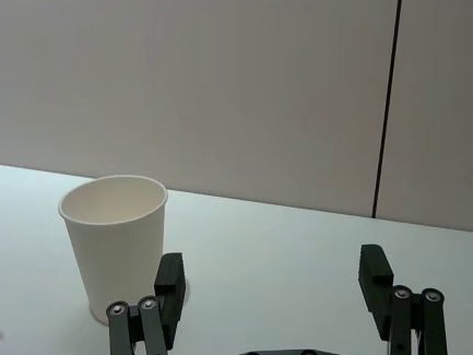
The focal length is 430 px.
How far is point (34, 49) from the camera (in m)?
0.609
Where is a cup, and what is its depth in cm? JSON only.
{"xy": [114, 212], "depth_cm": 40.8}
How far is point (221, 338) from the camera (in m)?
0.378
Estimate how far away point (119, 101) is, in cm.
60.8
